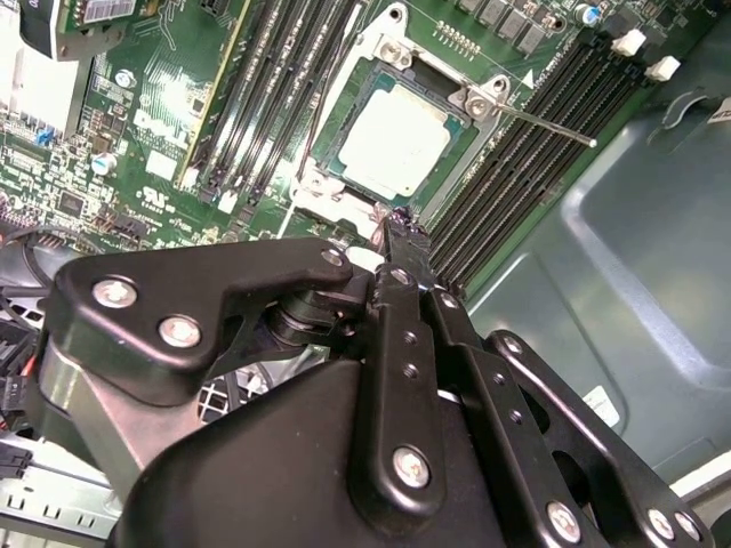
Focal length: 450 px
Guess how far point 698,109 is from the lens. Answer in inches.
The depth is 7.3 in.
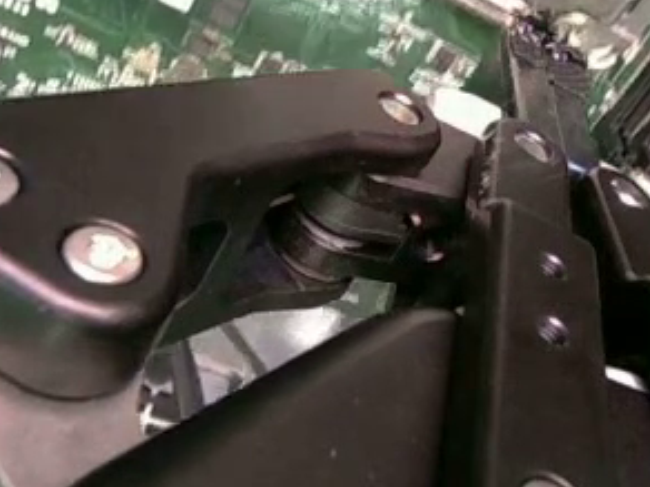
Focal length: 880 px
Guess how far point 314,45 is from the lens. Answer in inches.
The depth is 8.1 in.
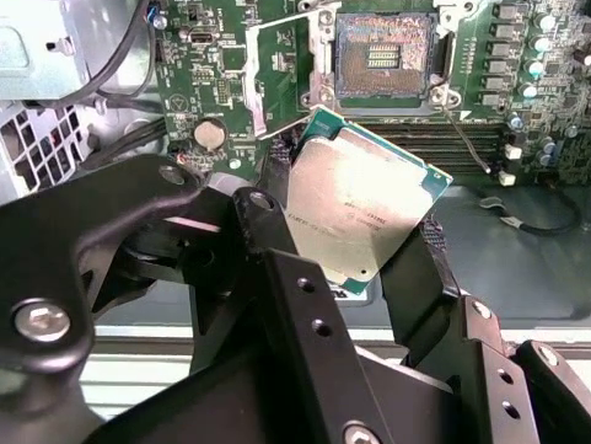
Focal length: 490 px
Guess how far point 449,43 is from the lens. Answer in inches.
The depth is 11.4 in.
